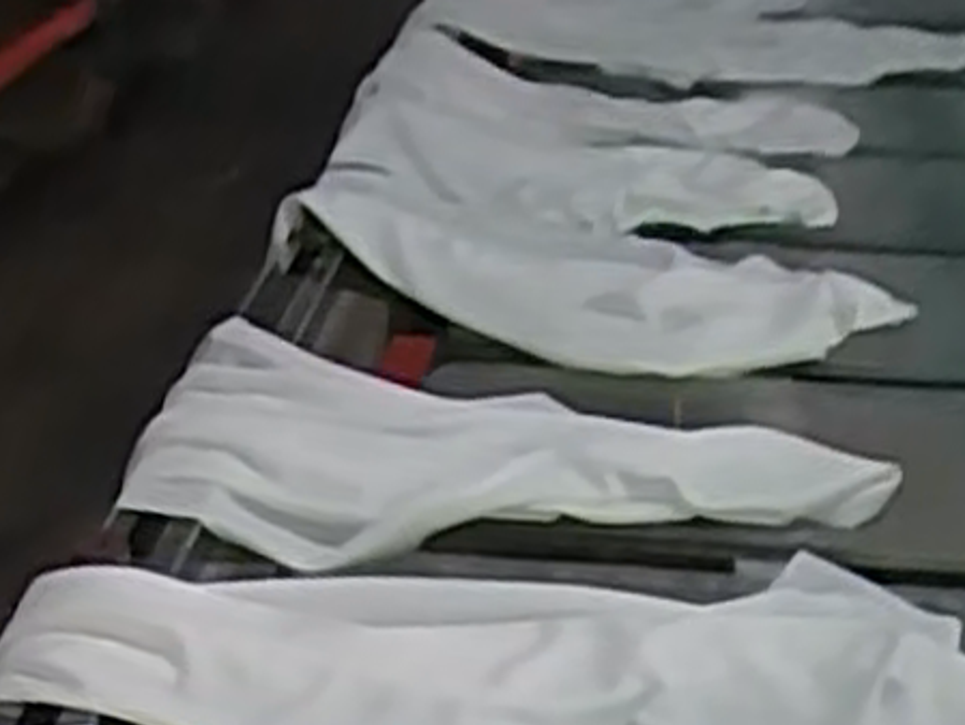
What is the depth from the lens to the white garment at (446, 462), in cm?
90.7
